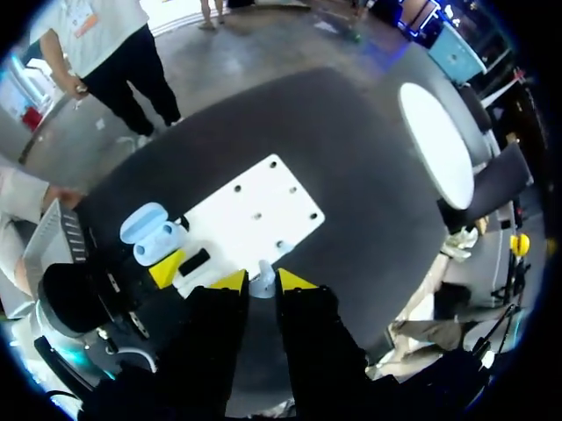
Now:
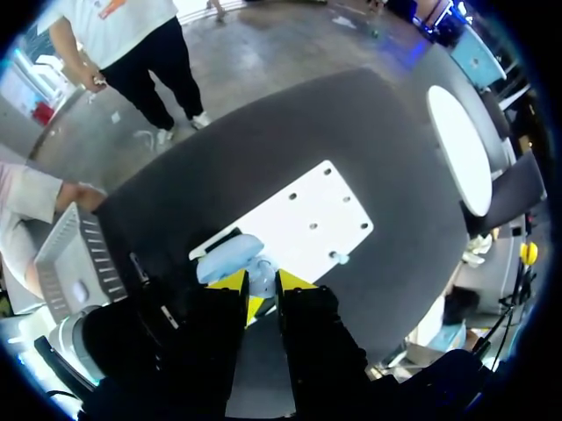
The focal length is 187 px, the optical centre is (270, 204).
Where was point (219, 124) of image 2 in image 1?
[178, 126]
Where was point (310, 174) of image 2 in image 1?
[256, 167]
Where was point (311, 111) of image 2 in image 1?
[263, 110]
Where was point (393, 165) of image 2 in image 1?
[349, 157]
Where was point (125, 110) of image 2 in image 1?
[108, 116]
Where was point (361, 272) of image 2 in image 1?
[313, 263]
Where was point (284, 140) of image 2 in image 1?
[235, 138]
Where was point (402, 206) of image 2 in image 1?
[359, 197]
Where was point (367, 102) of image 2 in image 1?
[324, 98]
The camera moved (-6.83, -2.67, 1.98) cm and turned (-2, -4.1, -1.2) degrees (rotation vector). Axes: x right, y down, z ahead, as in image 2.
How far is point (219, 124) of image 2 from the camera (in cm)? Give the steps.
Match in image 1: (178, 126)
Lens distortion: too large to triangulate
Depth by eye ≈ 32.4 cm
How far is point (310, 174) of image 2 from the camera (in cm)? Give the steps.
Match in image 1: (256, 167)
Lens distortion: small
With the camera's turn undone = (256, 167) rotated by (2, 4.1, 1.2) degrees = (270, 160)
Shift in x = 270 - 310 = -40 px
Pixels from centre = 270 - 270 = 0 px
Depth = (focal length * move right - pixels from centre * move ahead) / shift = (187 * (-6.83) - 0 * 1.98) / (-40) = (-1277.21 - 0) / (-40) = -1277.21 / (-40) = 31.9 cm
